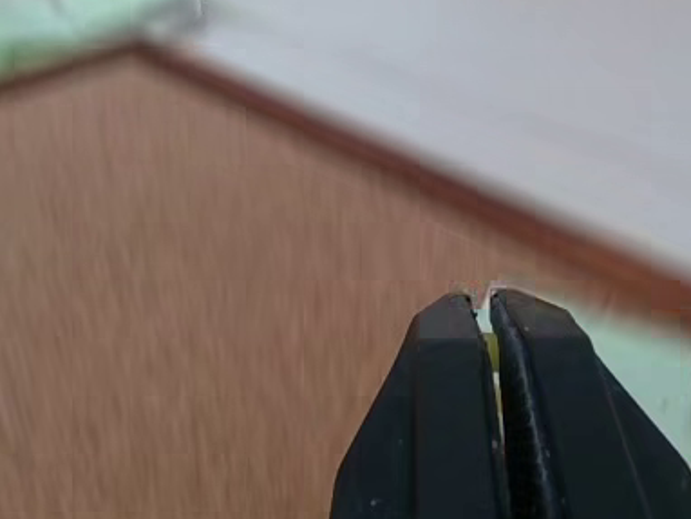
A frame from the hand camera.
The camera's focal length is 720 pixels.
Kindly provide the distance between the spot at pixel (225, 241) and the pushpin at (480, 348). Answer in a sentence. From the spot at pixel (225, 241) to the pushpin at (480, 348) it is 13.4 centimeters.
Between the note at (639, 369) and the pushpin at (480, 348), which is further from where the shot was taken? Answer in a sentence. Of the pushpin at (480, 348) and the note at (639, 369), the one with the larger depth is the note.
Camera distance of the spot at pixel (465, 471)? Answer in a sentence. Along the camera's viewing axis, the spot at pixel (465, 471) is 6.2 centimeters out.
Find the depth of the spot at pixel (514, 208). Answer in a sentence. The spot at pixel (514, 208) sits 20.3 centimeters from the camera.
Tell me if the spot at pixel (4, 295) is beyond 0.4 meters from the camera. nope
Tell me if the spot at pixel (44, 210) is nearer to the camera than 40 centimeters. yep
